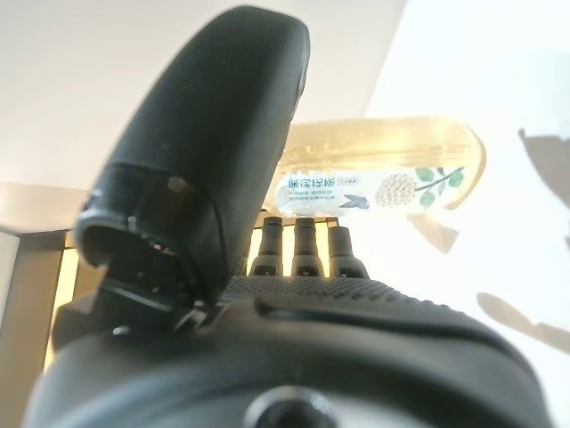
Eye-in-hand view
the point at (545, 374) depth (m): 0.135
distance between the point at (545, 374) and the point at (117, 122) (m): 0.428
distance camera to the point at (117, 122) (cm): 33.4
